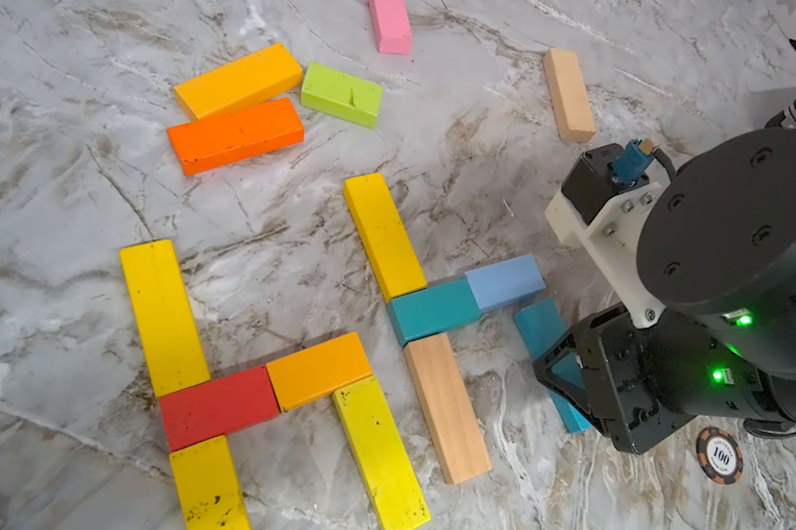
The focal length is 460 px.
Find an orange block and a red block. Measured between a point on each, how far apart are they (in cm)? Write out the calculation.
Orange block: pixel (319, 369), depth: about 28.3 cm
Red block: pixel (220, 404), depth: about 26.3 cm
Gap in the image plane: about 5.5 cm
Depth gap = 28.3 - 26.3 = 2.0 cm
Total distance = sqrt(gap in the image plane^2 + depth gap^2) = sqrt(5.5^2 + 2.0^2) = 5.9 cm
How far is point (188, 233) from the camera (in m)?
0.305
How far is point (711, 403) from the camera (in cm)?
21.7
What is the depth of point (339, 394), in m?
0.282
